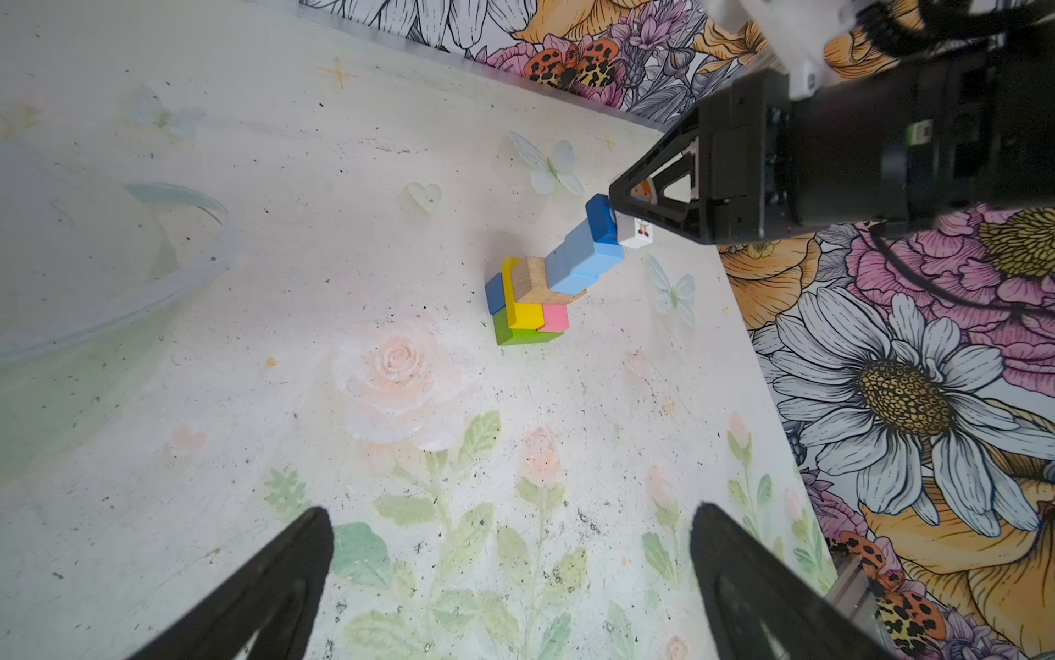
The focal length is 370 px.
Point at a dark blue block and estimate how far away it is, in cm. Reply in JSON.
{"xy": [599, 212], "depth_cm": 25.9}
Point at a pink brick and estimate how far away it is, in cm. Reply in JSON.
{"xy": [554, 312], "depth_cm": 34.5}
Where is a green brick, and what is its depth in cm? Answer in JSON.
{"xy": [507, 335], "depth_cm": 34.1}
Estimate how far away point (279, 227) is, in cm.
28.8
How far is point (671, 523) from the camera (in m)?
0.400
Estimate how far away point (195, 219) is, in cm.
26.1
